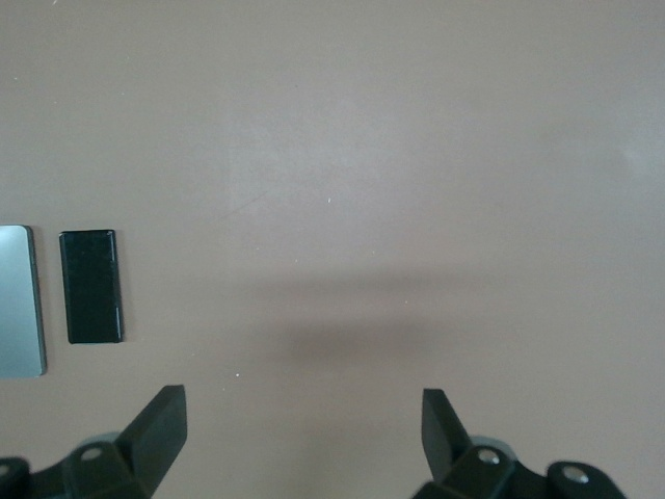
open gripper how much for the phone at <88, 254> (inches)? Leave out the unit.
3.0
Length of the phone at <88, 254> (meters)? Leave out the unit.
0.154
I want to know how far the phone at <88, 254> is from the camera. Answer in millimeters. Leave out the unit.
545
